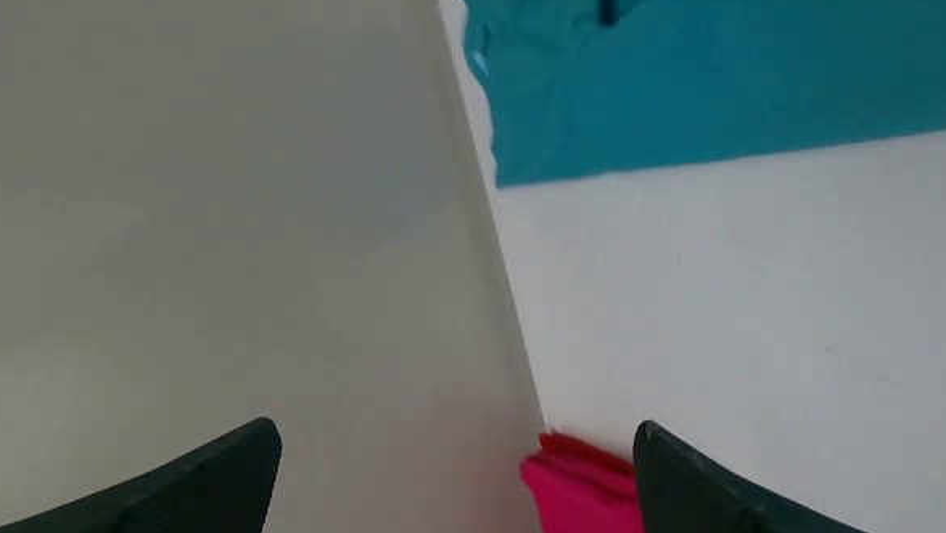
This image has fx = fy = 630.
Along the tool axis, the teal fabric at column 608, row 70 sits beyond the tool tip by 0.329m.
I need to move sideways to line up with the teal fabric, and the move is 0.089m to the right.
